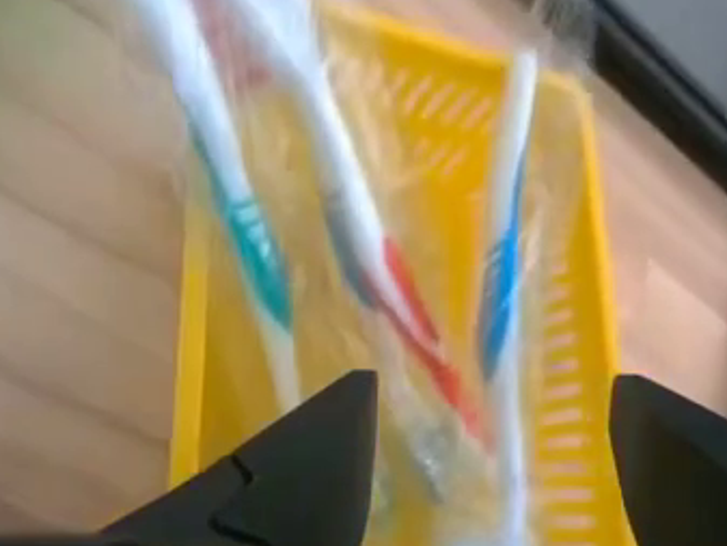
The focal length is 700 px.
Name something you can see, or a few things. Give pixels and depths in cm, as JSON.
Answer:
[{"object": "yellow basket", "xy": [590, 275], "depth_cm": 18.9}]

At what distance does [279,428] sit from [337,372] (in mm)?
73

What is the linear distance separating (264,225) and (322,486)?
0.278 ft

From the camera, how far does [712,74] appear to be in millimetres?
1855

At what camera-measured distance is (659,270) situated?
283mm

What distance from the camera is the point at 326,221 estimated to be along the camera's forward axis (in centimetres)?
15.8

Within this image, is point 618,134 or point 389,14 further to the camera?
point 618,134

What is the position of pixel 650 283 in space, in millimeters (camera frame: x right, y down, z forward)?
(119, 4, 279)

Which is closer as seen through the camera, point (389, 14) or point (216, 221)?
point (216, 221)

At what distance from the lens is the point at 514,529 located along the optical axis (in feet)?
0.51

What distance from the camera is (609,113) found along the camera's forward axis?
29.5 centimetres

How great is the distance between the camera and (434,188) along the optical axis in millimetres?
216

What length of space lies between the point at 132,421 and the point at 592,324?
0.12m

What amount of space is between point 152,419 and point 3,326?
1.62 inches

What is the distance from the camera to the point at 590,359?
18.2 cm

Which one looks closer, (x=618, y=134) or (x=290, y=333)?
(x=290, y=333)

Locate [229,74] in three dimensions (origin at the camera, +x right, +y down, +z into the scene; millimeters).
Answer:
(-27, -42, 152)

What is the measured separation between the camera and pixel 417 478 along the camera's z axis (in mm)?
157
